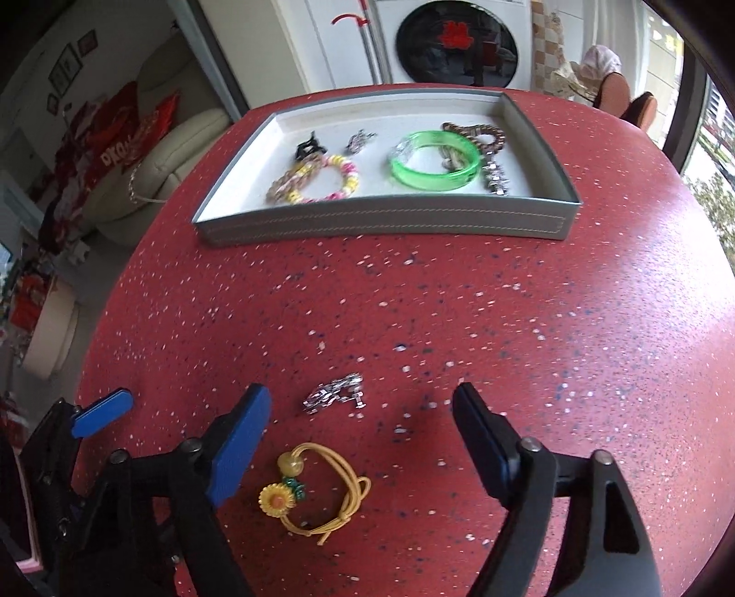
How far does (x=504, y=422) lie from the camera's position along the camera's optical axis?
79mm

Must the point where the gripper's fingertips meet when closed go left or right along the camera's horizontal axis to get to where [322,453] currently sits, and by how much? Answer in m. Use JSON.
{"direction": "left", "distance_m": 0.019}

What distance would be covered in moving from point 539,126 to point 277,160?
0.319 meters

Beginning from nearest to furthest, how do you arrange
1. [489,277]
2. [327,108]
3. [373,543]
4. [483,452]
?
1. [483,452]
2. [373,543]
3. [489,277]
4. [327,108]

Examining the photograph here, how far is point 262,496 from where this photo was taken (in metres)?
0.115

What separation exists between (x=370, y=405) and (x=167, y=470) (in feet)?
0.340

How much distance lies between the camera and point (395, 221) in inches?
6.96

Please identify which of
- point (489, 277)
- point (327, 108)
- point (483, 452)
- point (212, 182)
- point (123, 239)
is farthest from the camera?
point (123, 239)

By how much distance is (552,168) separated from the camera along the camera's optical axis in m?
0.157

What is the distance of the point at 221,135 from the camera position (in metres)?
0.906

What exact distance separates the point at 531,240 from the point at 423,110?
21.9cm

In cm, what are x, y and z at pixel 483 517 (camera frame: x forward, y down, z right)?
(10.2, 10.0, 6.0)

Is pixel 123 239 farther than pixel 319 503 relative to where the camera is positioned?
Yes

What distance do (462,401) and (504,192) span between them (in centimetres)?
16.5

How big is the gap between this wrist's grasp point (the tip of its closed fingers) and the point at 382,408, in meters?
0.019

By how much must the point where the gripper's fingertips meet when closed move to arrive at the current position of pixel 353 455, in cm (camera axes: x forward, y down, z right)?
(0.2, 3.6, -0.4)

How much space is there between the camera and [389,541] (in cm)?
10.6

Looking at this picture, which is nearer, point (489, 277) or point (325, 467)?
point (325, 467)

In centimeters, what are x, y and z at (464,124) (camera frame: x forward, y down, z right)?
(24.4, -20.8, 11.5)

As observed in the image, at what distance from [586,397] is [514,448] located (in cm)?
9.2

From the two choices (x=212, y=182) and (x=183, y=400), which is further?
(x=212, y=182)

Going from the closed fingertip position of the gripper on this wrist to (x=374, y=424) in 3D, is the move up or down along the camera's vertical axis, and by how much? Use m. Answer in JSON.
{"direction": "down", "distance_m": 0.020}

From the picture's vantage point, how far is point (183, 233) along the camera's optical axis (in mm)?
264

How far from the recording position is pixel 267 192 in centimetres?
24.7

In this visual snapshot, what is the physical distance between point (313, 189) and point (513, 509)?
249mm

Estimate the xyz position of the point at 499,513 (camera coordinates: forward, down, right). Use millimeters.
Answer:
(100, 98, 69)

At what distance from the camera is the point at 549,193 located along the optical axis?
16.9cm
